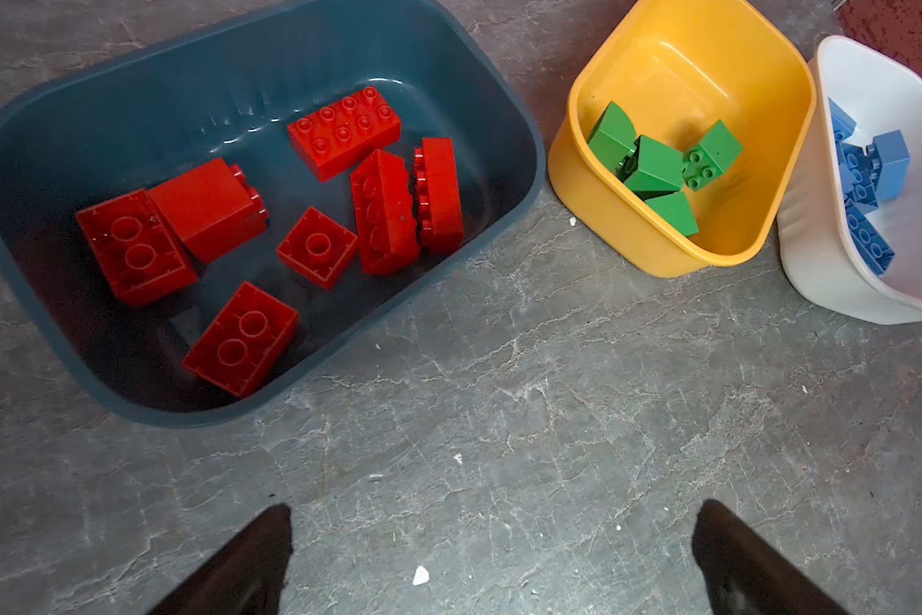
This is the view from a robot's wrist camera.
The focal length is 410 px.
[INFO] side offset from the fingertips to the dark teal plastic tub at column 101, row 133 (cm; positive means right): -19.1
[INFO] hand lateral shift for the green brick at column 613, row 136 (cm; positive means right): 9.5
[INFO] Vertical direction from the gripper's centerline to the dark teal plastic tub in wrist view: up
[INFO] TCP to the dark teal plastic tub along tool axis (cm): 15.6
[INFO] TCP to the green brick at column 613, row 136 along tool axis (cm): 26.3
[INFO] up-down alignment to the green brick at column 613, row 136, tool frame (cm; positive means up): 4.7
